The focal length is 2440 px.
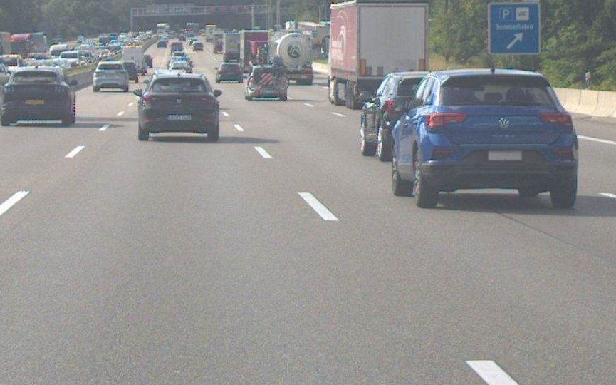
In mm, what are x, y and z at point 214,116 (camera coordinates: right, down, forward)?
(-1924, -1552, 50169)

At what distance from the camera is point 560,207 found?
88.3 ft

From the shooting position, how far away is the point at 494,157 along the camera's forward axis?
25.4m

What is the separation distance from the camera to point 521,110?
25.4 m

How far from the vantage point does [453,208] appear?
26209 millimetres

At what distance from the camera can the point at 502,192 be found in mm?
26374

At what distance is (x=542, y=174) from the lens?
2562cm

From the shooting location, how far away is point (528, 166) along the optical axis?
25.3 meters

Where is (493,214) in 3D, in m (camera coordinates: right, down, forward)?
(1.94, 0.23, 25.56)

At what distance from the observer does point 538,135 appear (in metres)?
25.4

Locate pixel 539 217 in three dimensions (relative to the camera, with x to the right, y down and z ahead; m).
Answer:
(2.37, 0.25, 25.17)

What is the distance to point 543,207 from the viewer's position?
1061 inches
